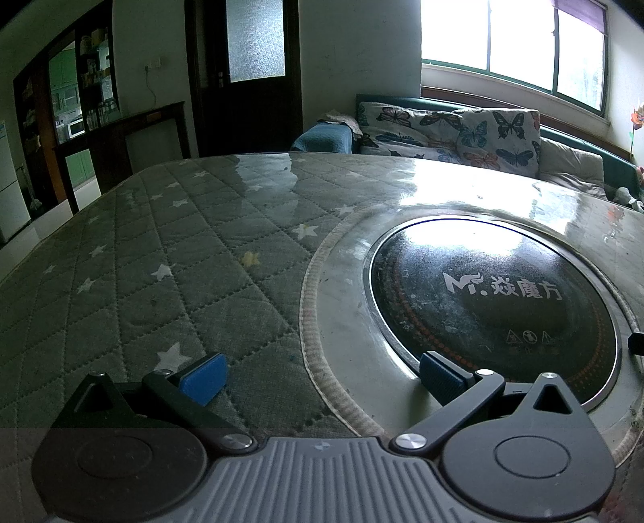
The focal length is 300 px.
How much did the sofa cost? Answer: Can't tell from the photo
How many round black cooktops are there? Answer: Just one
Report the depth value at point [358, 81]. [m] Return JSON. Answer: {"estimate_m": 1.59}
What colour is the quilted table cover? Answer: The quilted cover is grey with pale stars.
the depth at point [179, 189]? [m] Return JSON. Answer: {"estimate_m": 0.40}
